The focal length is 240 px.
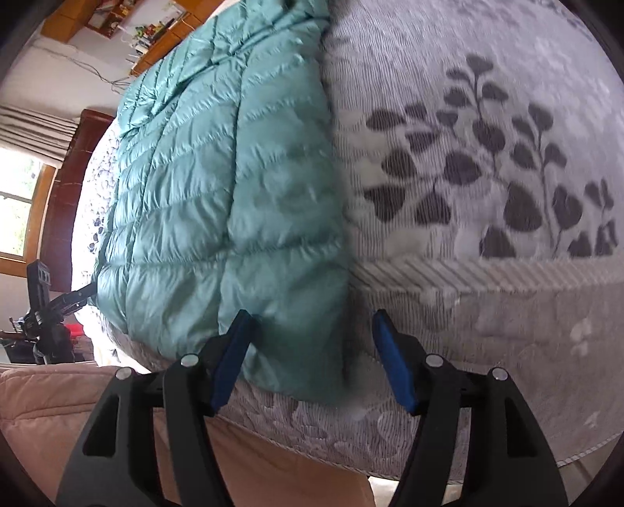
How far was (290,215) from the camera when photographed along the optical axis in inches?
5.33

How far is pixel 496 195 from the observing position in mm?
100

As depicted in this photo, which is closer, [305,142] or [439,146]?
[439,146]

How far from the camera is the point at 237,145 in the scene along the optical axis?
0.164 meters

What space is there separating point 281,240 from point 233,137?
0.342 feet

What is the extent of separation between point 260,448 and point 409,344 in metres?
0.150

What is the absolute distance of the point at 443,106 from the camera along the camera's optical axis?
0.118m

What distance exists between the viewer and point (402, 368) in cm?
7.6

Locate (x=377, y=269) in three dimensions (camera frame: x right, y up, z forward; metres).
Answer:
(0.036, -0.008, 0.127)

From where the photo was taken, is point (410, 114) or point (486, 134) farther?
point (410, 114)

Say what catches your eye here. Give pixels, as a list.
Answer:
- window (16,211)

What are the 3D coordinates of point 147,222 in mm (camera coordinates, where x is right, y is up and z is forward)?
(-173, 33, 203)

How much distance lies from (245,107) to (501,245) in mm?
210

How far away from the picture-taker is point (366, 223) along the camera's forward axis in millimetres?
134

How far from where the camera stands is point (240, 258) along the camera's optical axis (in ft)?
0.473

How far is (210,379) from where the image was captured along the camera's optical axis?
6.9 cm

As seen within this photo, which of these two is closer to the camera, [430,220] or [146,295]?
[430,220]

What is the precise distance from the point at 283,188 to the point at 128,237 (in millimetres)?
226
